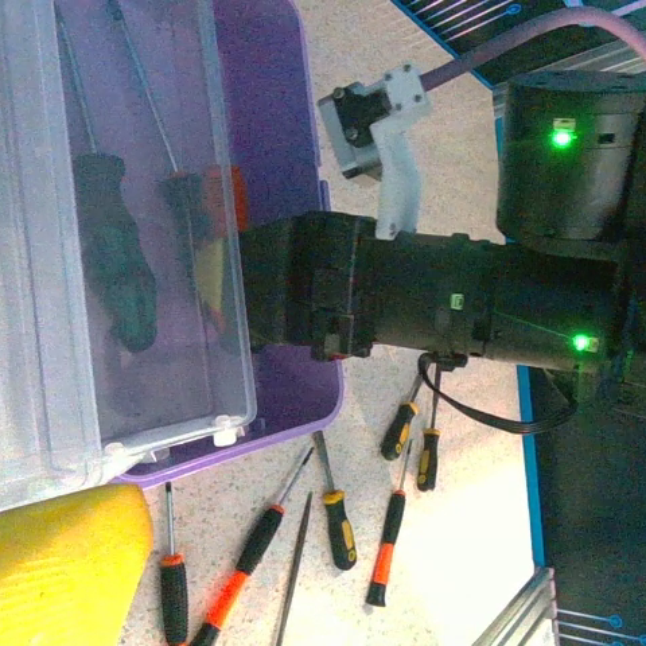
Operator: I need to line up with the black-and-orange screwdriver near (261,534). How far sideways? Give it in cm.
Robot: left by 9.5 cm
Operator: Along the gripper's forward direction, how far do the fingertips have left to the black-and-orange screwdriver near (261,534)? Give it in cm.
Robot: 16.9 cm
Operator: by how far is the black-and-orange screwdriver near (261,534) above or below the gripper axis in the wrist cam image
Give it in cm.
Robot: down by 20.4 cm
